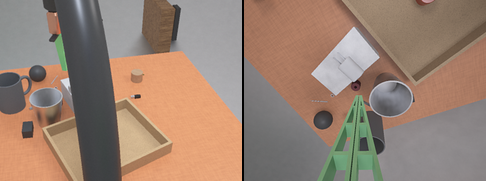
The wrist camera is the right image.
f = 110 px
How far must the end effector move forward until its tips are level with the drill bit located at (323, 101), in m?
That'd be 0.151 meters.
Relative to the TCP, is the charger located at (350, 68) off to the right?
No.
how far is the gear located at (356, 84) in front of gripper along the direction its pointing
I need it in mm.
Around 125 millimeters forward.
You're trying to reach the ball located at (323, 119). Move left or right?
From what I can see, left.
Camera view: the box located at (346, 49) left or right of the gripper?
Left!
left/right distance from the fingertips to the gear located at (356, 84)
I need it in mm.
Maybe 13 millimeters to the left.
